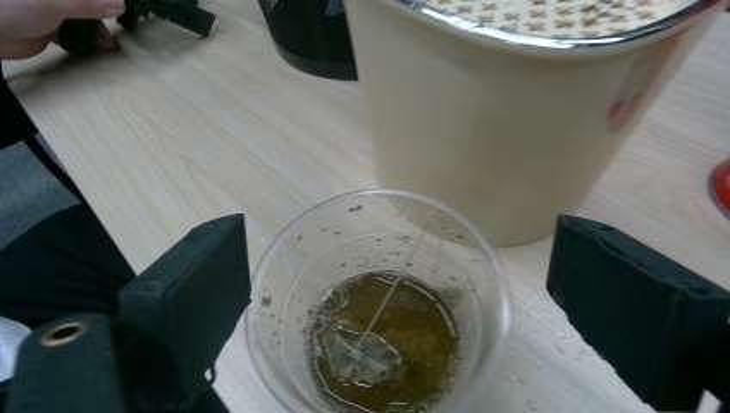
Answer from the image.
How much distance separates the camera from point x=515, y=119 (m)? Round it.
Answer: 0.14
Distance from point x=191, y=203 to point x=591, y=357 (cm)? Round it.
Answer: 24
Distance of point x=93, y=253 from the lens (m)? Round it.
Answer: 0.27
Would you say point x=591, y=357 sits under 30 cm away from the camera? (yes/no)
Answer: yes
